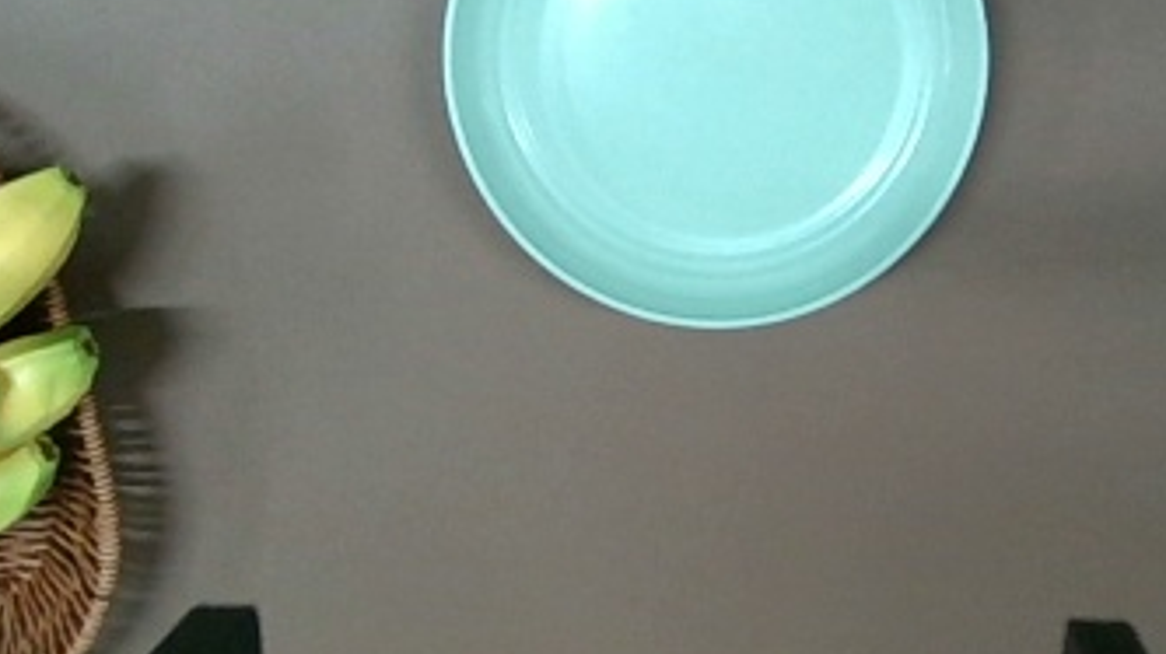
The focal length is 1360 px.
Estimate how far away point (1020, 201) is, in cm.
52.6
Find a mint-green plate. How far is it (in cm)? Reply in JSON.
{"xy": [719, 26], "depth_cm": 50.9}
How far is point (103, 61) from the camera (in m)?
0.523
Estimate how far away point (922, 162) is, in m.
0.508
